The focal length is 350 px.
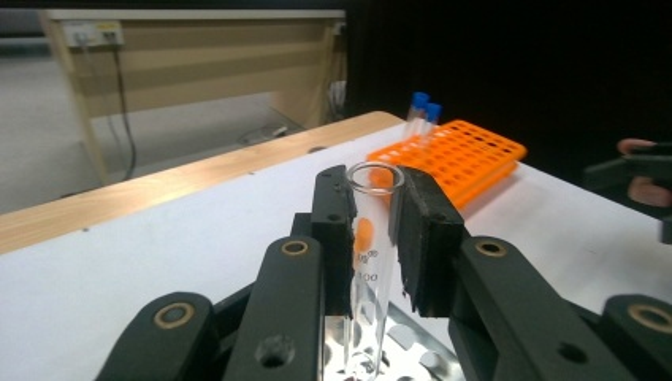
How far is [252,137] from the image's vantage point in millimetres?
2034

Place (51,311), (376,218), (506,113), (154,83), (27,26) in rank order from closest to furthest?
(376,218)
(51,311)
(506,113)
(154,83)
(27,26)

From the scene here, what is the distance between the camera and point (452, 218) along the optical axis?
0.08m

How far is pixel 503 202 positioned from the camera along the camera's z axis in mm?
480

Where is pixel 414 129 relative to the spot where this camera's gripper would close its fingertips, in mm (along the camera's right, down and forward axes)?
(92, -81, 335)

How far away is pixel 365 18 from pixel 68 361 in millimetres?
1481

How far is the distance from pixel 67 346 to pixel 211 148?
172.1 cm

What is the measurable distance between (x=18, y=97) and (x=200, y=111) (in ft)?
3.98

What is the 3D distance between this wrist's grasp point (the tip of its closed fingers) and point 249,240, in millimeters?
283

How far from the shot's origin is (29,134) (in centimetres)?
187.3

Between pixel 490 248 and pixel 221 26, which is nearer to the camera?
pixel 490 248

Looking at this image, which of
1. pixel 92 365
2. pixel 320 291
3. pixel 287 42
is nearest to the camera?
pixel 320 291

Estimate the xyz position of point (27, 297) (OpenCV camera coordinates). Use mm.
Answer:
(-258, 90, 286)

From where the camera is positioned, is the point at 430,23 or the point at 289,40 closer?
the point at 430,23

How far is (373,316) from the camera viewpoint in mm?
100

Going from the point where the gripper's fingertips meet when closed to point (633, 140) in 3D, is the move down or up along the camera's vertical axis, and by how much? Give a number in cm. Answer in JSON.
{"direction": "up", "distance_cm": 5.8}

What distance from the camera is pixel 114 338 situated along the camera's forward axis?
0.868 ft

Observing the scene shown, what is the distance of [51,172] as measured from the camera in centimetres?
160.1

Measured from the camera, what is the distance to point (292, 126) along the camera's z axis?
87.43 inches

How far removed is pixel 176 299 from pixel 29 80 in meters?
3.44

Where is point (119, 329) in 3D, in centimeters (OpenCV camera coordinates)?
(-17.2, 11.0, 27.1)

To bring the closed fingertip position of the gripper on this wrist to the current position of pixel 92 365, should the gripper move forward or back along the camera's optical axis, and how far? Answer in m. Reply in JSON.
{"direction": "forward", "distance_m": 0.135}

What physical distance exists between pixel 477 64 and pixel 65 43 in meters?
1.43

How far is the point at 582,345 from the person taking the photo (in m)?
0.05

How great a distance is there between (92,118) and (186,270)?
4.441 feet

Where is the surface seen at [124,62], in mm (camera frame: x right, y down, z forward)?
(-814, -492, 1316)
